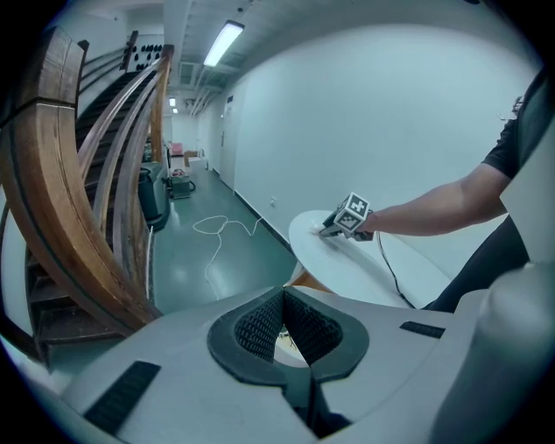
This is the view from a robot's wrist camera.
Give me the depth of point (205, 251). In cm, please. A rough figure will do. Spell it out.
one hundred twenty-two centimetres
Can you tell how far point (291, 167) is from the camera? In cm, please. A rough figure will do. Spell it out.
one hundred nineteen centimetres
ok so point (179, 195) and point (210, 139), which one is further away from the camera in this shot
point (210, 139)
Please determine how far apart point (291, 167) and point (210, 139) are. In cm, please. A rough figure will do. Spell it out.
three hundred eighty centimetres
